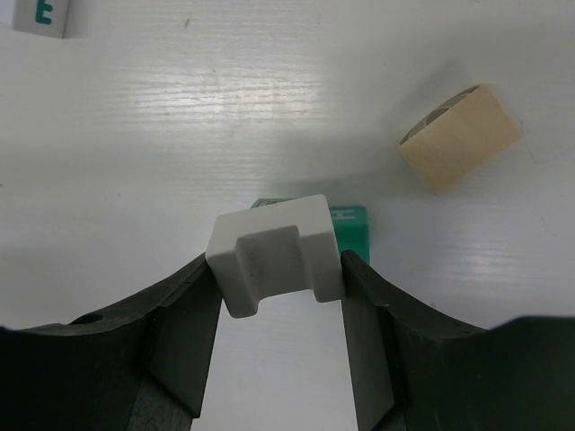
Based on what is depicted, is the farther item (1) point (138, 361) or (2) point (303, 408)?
(2) point (303, 408)

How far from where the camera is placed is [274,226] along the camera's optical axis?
0.126 metres

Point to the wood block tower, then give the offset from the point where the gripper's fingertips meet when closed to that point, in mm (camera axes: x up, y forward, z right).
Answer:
(352,226), offset (13, 17, 33)

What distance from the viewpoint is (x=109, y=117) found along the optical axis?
194 millimetres

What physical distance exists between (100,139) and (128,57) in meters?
0.049

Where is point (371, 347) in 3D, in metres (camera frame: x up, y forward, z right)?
(-0.034, 0.088, 0.019)

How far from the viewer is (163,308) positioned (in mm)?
84

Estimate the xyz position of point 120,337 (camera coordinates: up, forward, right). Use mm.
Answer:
(-22, 62, -31)

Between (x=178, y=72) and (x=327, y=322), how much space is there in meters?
0.167

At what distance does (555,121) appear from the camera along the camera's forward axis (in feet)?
0.548

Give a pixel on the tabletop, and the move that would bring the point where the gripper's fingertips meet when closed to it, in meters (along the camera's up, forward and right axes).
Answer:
[180,108], offset (0.075, 0.039, -0.056)

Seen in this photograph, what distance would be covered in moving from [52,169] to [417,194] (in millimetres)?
212

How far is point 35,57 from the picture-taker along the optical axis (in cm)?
18.9

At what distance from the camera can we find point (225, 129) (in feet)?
0.618

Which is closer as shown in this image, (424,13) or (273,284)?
(273,284)

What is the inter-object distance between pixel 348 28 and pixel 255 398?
0.237 metres

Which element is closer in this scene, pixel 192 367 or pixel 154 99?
pixel 192 367

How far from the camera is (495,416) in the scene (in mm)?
41

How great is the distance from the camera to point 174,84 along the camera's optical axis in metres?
0.184

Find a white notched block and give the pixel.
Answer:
(274, 256)
